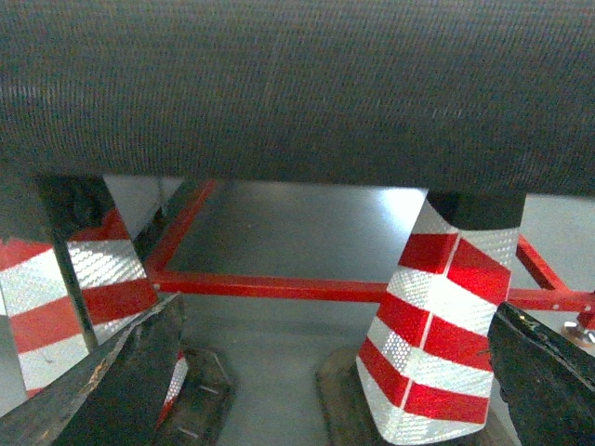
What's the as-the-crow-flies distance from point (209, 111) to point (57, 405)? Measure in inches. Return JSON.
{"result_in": 3.4}
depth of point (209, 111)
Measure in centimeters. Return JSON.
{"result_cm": 11.7}
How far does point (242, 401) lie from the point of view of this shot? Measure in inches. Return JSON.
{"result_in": 31.9}
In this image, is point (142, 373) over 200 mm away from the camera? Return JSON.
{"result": false}
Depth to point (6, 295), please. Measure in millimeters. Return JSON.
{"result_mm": 457}
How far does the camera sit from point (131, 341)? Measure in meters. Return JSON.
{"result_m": 0.079}
